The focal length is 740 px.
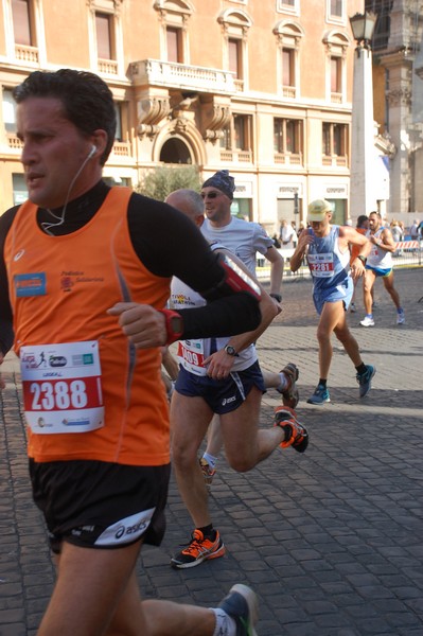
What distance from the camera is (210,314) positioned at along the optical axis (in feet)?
7.11

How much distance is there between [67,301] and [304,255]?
5937 mm

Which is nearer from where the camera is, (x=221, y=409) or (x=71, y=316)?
(x=71, y=316)

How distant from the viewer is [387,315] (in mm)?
14469

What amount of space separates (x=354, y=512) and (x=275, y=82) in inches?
1583

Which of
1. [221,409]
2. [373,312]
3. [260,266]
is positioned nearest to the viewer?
[221,409]

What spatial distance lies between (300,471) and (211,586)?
188 centimetres

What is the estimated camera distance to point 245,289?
2.25 m

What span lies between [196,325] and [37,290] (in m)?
0.46

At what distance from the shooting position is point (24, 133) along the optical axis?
2066 mm

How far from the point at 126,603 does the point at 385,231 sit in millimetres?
11243

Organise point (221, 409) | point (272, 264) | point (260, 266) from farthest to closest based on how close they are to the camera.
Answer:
point (260, 266)
point (272, 264)
point (221, 409)

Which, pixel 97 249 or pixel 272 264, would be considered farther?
pixel 272 264

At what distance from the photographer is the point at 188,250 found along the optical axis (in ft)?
6.95

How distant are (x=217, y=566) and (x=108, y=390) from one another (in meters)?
2.03

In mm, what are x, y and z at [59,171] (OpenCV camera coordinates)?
(-423, -410, 2059)

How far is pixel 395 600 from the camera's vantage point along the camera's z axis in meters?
3.36

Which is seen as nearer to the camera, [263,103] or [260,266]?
[260,266]

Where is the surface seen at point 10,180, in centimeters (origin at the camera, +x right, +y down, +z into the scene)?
(-853, -582, 3123)

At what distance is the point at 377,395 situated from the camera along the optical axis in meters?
7.66

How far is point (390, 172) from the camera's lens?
2067 inches

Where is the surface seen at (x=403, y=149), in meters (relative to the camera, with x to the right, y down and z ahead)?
(13.52, -11.84, 51.94)

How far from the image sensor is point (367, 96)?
20.5m
